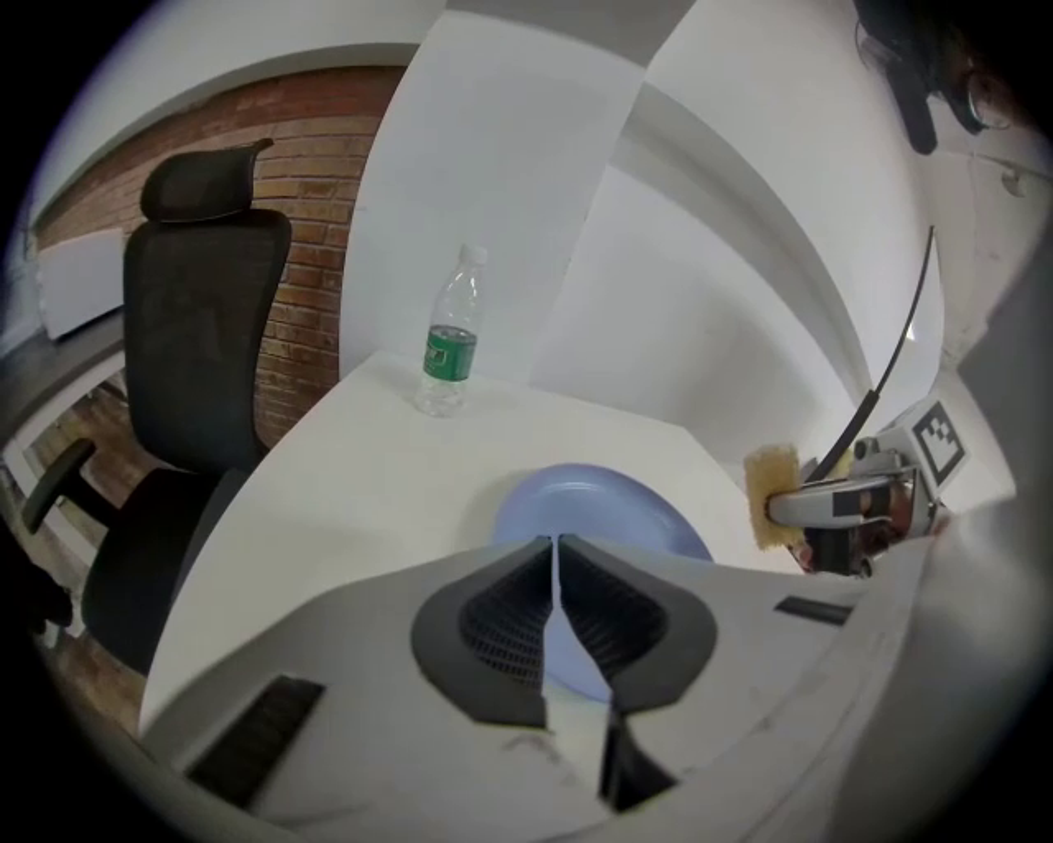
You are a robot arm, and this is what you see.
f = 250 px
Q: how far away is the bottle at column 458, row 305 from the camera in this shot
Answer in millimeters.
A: 267 mm.
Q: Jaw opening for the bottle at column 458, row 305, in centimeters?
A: 5.6 cm.
